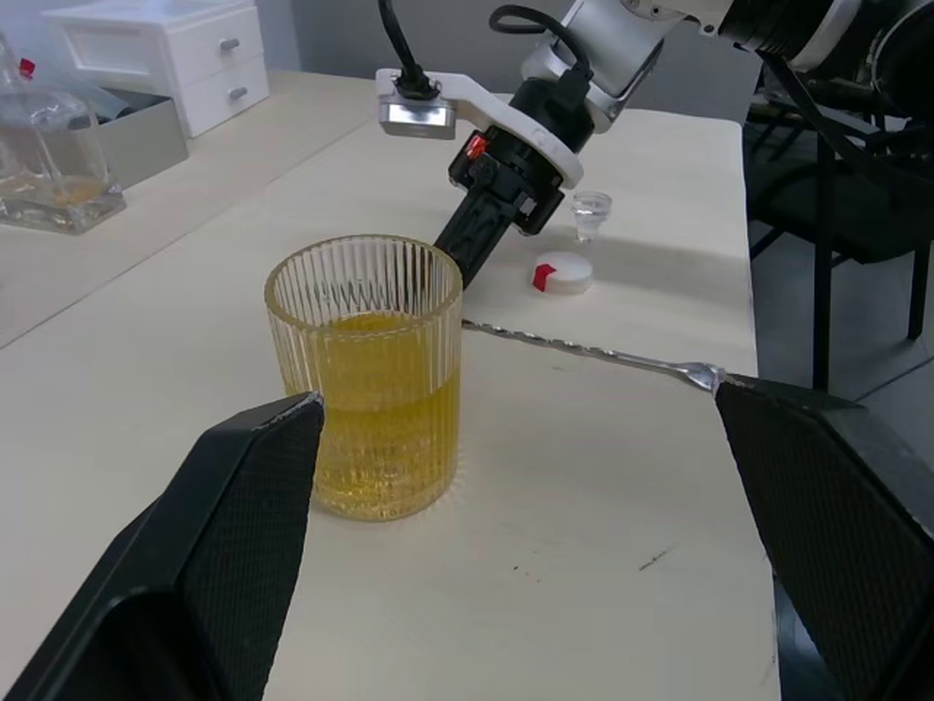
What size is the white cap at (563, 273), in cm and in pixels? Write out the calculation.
Physical size ≈ 3.7 cm
Endpoints: (533, 273), (591, 273)
Size in pixels = 591 − 533 = 58 px
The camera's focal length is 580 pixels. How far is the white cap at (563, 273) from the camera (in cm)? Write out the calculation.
Depth = focal length × physical size / size in pixels = 580 × 3.7 / 58 = 37.0 cm
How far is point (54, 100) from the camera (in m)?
0.39
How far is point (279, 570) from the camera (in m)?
0.08
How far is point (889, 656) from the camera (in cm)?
6.1
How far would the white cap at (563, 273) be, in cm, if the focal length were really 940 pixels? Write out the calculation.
Depth = focal length × physical size / size in pixels = 940 × 3.7 / 58 = 60.0 cm
